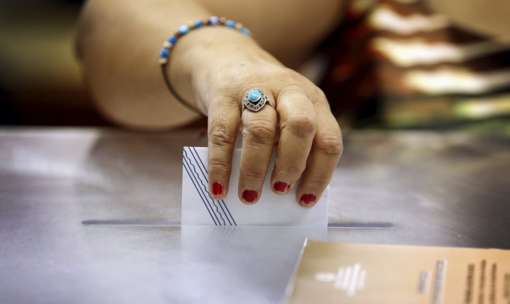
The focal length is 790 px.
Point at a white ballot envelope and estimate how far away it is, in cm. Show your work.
Location: (235, 207)
Edges: (183, 184), (327, 220)
Size in pixels = √((327 - 183)² + (220 - 184)²) = 148 px
Real size ≈ 9.5 cm
Distance = focal length · real size / size in pixels = 790 · 9.5 / 148 = 50.7 cm
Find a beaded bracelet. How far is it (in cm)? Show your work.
Location: (185, 31)
Edges: (163, 79), (222, 17)
Size in pixels = √((222 - 163)² + (79 - 17)²) = 86 px
Real size ≈ 7.2 cm
Distance = focal length · real size / size in pixels = 790 · 7.2 / 86 = 66.1 cm
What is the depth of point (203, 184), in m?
0.497
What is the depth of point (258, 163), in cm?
48.1
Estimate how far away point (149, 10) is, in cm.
76.4
